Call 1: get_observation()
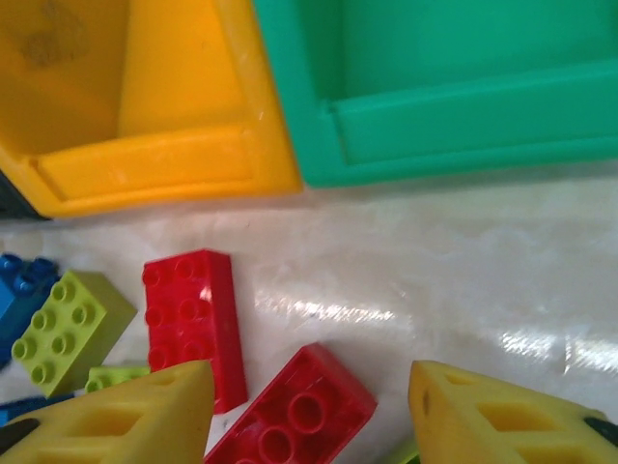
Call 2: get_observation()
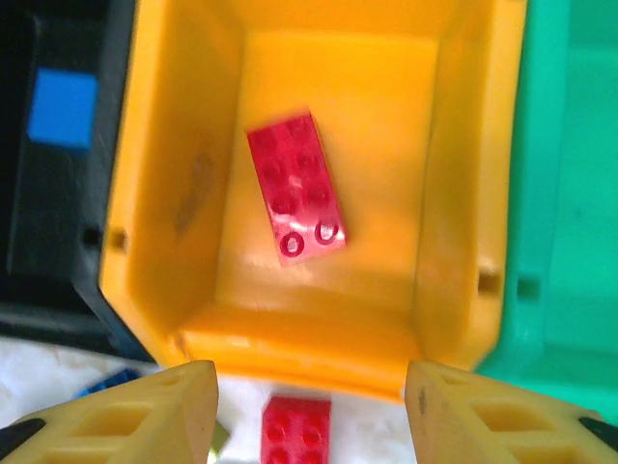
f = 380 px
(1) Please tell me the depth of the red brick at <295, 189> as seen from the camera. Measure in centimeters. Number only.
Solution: 17.3
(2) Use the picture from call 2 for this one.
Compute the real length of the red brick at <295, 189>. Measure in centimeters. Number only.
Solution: 6.3
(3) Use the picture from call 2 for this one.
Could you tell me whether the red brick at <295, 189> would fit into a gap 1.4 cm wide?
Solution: no
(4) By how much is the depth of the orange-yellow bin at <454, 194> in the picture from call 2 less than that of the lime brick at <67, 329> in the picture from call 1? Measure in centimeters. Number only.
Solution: 3.5
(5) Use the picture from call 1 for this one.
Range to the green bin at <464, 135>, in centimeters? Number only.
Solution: 11.3
